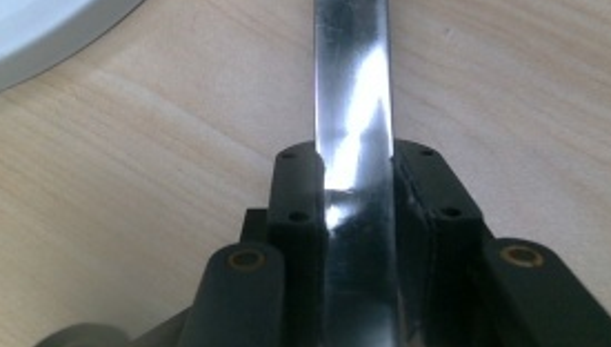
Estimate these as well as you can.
<question>what depth is the ladle at (352, 110) at
Measure in inches.</question>
<answer>3.5 inches</answer>
<question>Is the spot at pixel (187, 288) in front of the spot at pixel (369, 212), as seen from the camera?</question>
<answer>No</answer>
<question>what is distance of the spot at pixel (67, 78) to the camera
Measure in inches.</question>
<answer>5.2 inches</answer>
<question>distance camera the spot at pixel (487, 265)
Measure in inches.</question>
<answer>2.6 inches</answer>
<question>Need the closer of the spot at pixel (543, 276) and the spot at pixel (438, 21) to the camera.</question>
<answer>The spot at pixel (543, 276)</answer>
<question>What distance separates the spot at pixel (381, 16) from the camera, in inches?</question>
<answer>3.6 inches</answer>
<question>Can you measure the spot at pixel (369, 212) to the ladle at (352, 110), in inches?</question>
<answer>0.8 inches</answer>
